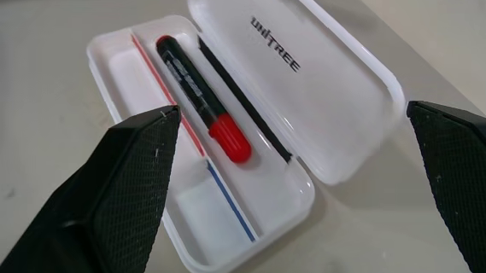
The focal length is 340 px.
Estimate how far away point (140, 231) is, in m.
0.07
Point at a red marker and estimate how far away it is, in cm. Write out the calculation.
Location: (225, 130)
Edge pixels: (193, 106), (213, 92)
Apparent size = sqrt((213 - 193)**2 + (106 - 92)**2) = 24 px
Actual size ~ 1.7 cm
Distance from the camera = focal length * actual size / apparent size = 340 * 1.7 / 24 = 24.1 cm
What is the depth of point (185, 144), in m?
0.23
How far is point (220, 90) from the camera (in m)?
0.26
